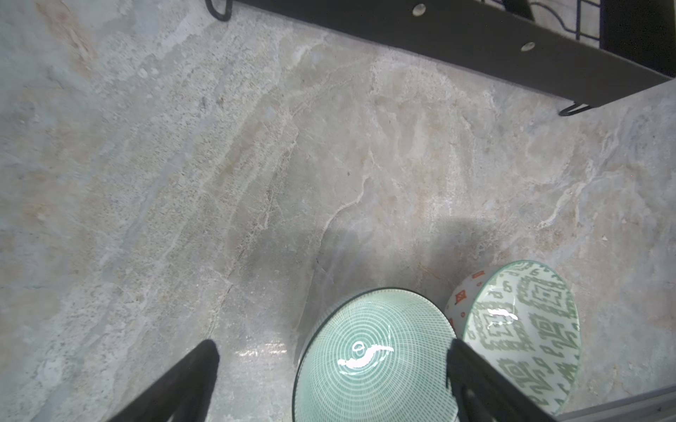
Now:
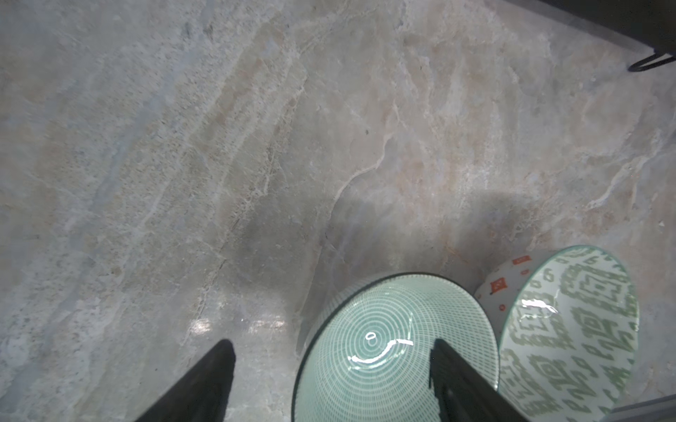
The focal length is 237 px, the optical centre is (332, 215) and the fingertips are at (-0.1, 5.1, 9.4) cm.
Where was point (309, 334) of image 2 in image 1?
[303, 346]
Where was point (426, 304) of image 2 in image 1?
[403, 315]
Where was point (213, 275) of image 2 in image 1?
[222, 299]
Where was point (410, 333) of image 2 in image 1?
[391, 342]
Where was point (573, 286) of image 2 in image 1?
[527, 295]
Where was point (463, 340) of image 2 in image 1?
[434, 344]
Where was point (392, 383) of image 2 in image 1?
[378, 388]
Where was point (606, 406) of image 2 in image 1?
[561, 398]
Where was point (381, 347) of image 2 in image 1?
[367, 356]
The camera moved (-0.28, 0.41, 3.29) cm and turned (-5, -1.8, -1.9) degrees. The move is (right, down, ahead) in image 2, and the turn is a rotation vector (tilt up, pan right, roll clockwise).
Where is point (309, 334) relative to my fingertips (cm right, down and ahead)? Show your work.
In image 1: (303, 346)
Lens distortion: small, but non-square pixels can throw off triangulation
Depth ≈ 13.4 cm
Right of the camera ≈ -1.3 cm
Down from the camera ≈ 6.3 cm
From the fingertips = (right, down, depth) - fingertips = (-1.3, 6.3, 13.4) - (-0.1, 5.1, 9.4) = (-1.2, 1.2, 4.0) cm
Would closing now pinch that exact spot? no
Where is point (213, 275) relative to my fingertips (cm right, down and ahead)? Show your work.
In image 1: (222, 299)
Lens distortion: small
With the camera's turn undone = (222, 299) rotated by (5, 1.8, 1.9) degrees = (231, 272)
Disparity in x = 231 - 213 = 18 px
Pixels from centre = 231 - 332 = -101 px
Depth = (focal length * move right - pixels from centre * move ahead) / disparity = (237 * (-0.28) - (-101) * 3.29) / 18 = (-66.36 - (-332.29)) / 18 = 265.93 / 18 = 14.8 cm
Right of the camera ≈ -7.4 cm
Down from the camera ≈ 3.5 cm
From the fingertips = (right, down, depth) - fingertips = (-7.4, 3.5, 14.8) - (-0.1, 5.1, 9.4) = (-7.3, -1.6, 5.4) cm
Would closing now pinch that exact spot? no
